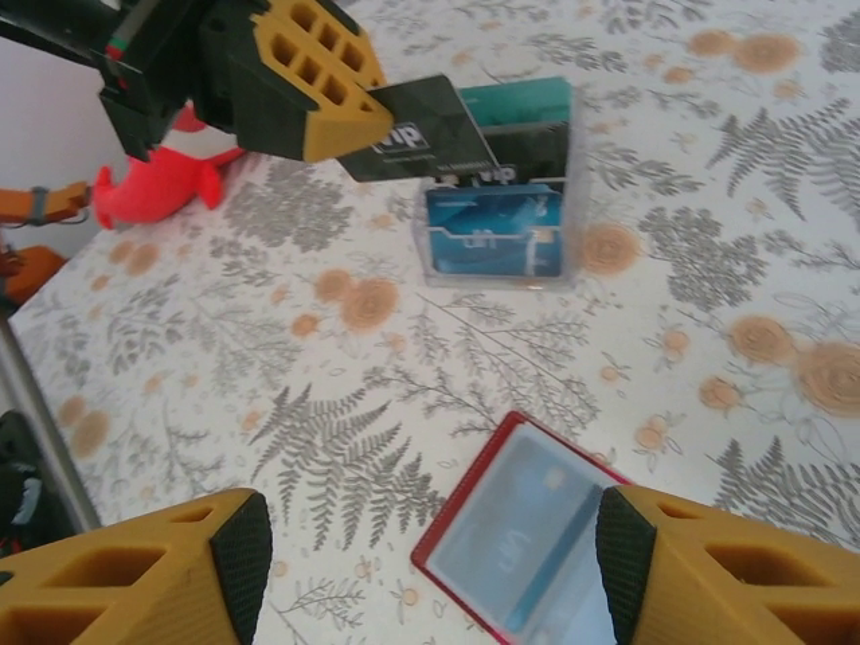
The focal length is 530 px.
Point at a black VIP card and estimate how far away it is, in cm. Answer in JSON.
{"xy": [434, 140], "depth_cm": 23.3}
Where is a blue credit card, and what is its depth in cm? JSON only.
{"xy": [518, 543], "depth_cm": 27.8}
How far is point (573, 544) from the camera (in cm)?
26.8
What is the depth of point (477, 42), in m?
0.506
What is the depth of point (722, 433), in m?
0.275
